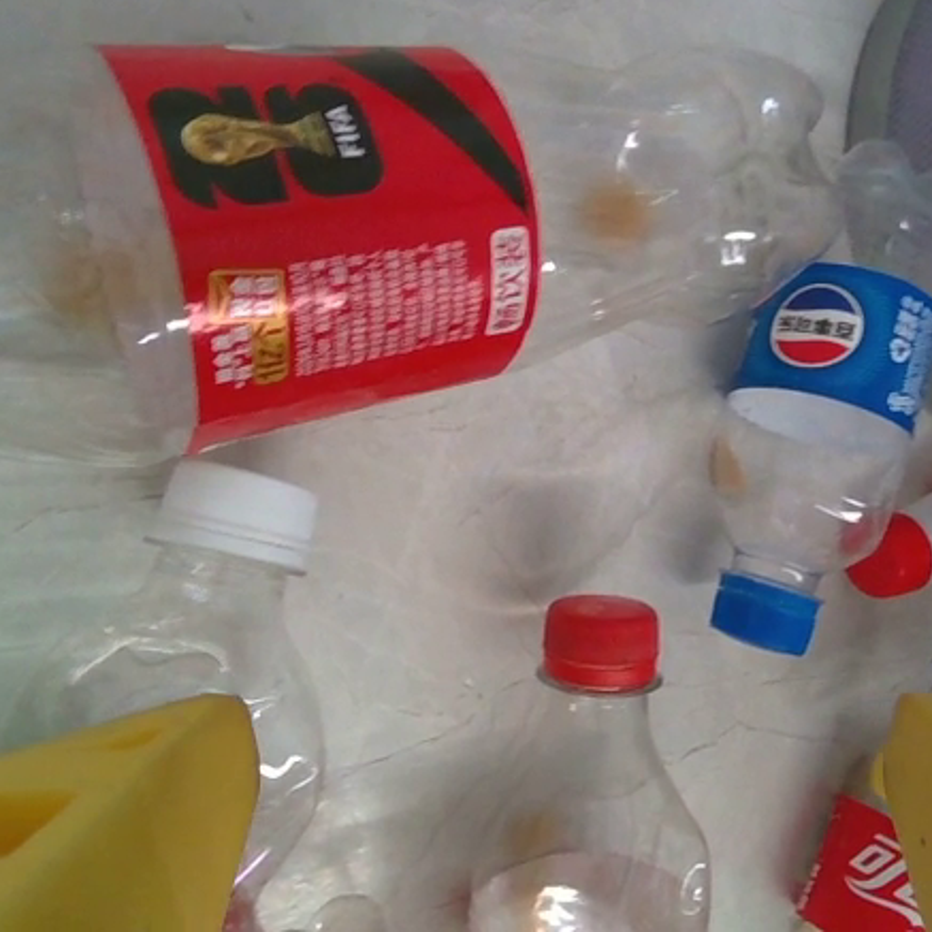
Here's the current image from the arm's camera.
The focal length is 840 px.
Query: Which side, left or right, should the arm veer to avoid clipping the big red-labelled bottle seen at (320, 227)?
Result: right
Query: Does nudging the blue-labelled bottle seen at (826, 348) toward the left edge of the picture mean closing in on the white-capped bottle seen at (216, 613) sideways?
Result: yes
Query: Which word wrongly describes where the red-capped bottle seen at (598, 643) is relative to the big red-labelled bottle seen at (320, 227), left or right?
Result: left
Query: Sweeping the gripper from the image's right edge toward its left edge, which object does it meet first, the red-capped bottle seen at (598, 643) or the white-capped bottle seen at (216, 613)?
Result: the red-capped bottle
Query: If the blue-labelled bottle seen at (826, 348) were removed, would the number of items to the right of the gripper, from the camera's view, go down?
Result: yes
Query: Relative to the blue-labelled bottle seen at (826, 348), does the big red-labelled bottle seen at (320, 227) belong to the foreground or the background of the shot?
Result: the foreground
